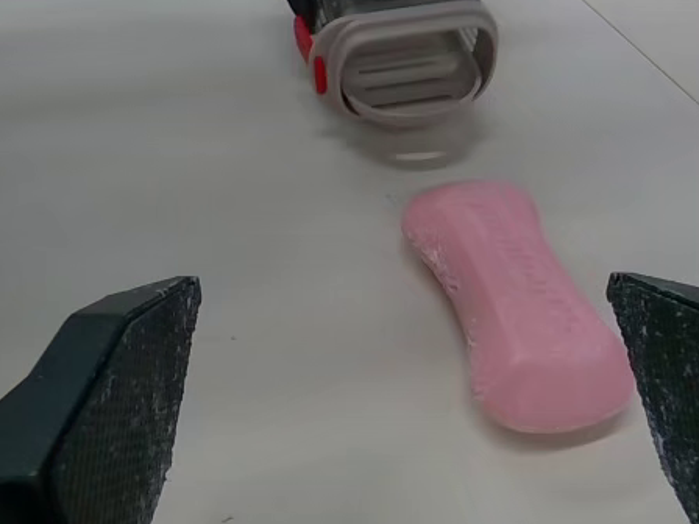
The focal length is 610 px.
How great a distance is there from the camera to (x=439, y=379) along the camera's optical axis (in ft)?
0.64

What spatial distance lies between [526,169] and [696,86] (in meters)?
0.14

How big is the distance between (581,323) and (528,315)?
0.01 m

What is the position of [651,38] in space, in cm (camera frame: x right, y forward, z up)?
(18.1, 36.1, 13.4)

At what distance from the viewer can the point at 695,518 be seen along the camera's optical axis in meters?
0.08

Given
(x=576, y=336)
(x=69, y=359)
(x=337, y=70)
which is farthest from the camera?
(x=337, y=70)

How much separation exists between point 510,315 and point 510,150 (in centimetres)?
12.3

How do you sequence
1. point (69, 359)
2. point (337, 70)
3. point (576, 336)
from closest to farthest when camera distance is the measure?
point (69, 359)
point (576, 336)
point (337, 70)

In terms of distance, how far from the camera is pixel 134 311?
0.253ft

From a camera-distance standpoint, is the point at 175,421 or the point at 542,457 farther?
the point at 542,457

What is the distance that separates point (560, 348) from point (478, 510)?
49 mm

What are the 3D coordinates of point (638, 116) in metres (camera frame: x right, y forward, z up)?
(0.146, 0.304, 0.073)

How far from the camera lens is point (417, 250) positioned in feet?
0.70

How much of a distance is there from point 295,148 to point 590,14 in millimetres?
228

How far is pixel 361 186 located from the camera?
10.08 inches

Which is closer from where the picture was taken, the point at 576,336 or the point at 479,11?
the point at 576,336

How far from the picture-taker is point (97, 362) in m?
0.07

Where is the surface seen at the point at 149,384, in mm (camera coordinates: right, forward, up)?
(-26, 79, -16)

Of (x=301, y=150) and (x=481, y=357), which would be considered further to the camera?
(x=301, y=150)

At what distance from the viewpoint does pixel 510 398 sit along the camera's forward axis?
16.8cm

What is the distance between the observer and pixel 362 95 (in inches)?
9.76

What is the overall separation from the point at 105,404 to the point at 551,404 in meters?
0.13

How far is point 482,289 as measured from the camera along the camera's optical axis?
0.602 feet
